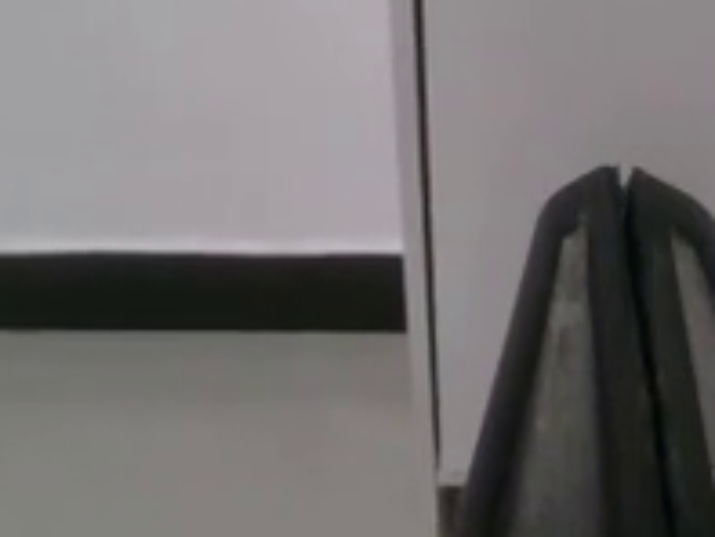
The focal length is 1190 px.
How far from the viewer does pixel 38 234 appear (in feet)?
2.794

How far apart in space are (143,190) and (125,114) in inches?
2.32

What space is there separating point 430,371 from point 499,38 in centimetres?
16.9

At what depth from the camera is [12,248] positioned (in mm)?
862

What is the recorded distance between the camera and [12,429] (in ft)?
2.740

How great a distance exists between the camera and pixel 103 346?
0.886 meters

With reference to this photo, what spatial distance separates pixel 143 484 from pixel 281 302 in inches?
6.15

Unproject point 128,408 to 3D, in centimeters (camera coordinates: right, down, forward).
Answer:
(-15.1, 9.5, 84.2)

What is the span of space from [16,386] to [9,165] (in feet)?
0.510

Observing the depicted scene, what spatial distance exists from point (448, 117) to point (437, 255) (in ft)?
0.219

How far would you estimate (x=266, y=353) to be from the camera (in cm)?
86.9

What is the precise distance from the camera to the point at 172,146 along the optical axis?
31.43 inches

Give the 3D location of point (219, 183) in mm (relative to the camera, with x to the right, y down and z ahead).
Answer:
(-88, -56, 812)

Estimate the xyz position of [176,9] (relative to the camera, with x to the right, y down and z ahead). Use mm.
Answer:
(-105, -154, 733)

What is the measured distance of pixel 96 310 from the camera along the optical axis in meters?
0.879

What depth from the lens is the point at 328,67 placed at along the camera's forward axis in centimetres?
74.8

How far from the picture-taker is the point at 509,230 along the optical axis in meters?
0.481
